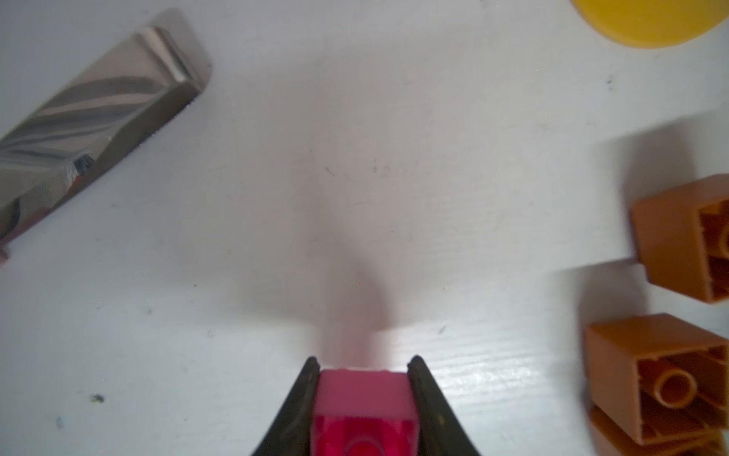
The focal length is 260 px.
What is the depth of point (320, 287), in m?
0.108
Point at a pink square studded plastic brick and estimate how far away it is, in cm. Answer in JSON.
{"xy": [365, 421], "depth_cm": 7.2}
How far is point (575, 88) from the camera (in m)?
0.093
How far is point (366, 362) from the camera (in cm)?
11.2
